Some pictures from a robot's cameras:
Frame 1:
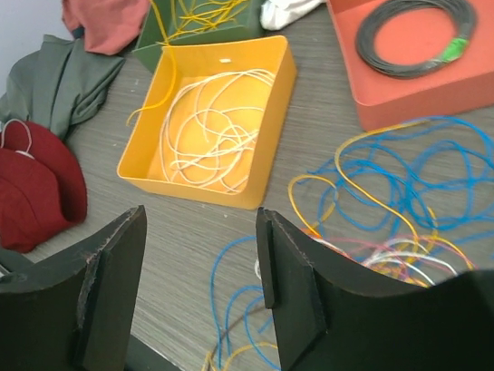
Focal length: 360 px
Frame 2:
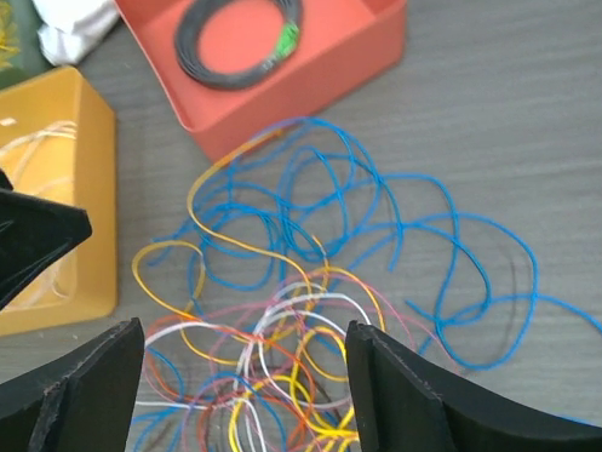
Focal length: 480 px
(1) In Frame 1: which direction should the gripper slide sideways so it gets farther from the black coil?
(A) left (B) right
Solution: (A)
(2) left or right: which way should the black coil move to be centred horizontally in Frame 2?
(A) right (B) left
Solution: (A)
